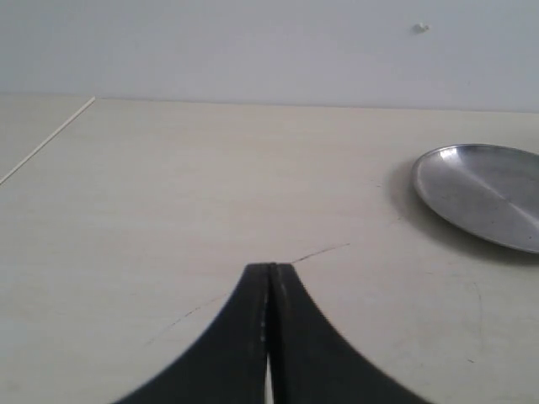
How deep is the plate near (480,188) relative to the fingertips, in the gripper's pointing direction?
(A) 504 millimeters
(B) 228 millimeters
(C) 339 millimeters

C

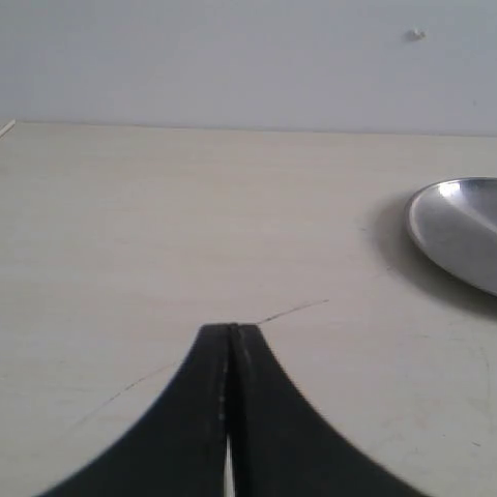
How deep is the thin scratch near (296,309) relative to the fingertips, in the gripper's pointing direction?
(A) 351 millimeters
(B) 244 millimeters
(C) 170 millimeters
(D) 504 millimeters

B

